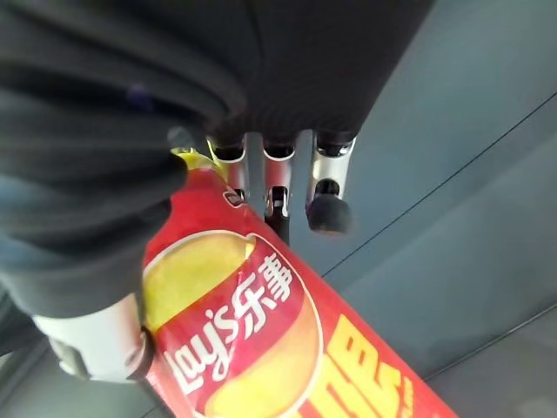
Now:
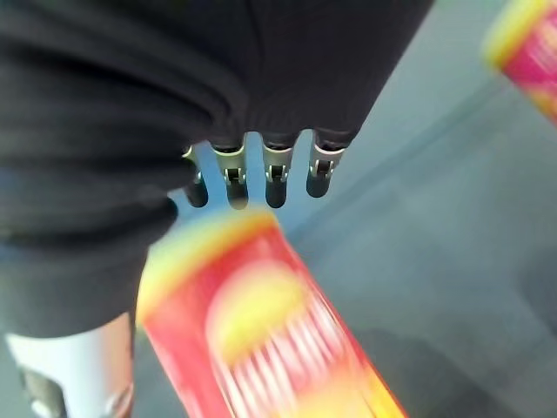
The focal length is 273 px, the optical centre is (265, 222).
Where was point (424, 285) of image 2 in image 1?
[515, 246]
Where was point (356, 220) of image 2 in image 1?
[457, 200]
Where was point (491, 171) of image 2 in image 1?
out of view
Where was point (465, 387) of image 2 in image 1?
[543, 315]
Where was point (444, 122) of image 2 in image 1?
[542, 108]
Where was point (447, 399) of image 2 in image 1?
[528, 323]
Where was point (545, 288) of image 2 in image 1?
out of view
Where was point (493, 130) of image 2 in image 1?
out of view
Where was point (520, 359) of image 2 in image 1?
out of view
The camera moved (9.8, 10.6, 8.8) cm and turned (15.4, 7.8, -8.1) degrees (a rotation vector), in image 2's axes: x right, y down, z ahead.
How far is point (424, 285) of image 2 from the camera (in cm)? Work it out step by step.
Same point in image 1: (515, 246)
Lens distortion: small
Without the rotation = (515, 246) rotated by (-15.4, -7.8, 8.1) degrees = (459, 349)
Parallax in y = 349 - 285 = 64 px
Pixels from centre = 349 - 222 = 127 px
Depth = (focal length × move down - pixels from centre × move ahead) / parallax = (273 × 10.6 - 127 × 8.8) / 64 = (2893.8 - 1117.6) / 64 = 1776.2 / 64 = 27.8 cm
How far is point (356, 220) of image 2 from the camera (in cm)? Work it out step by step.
Same point in image 1: (457, 200)
Lens distortion: small
Without the rotation = (457, 200) rotated by (-15.4, -7.8, 8.1) degrees = (406, 296)
Parallax in y = 296 - 220 = 76 px
Pixels from centre = 296 - 222 = 74 px
Depth = (focal length × move down - pixels from centre × move ahead) / parallax = (273 × 10.6 - 74 × 8.8) / 76 = (2893.8 - 651.2) / 76 = 2242.6 / 76 = 29.5 cm
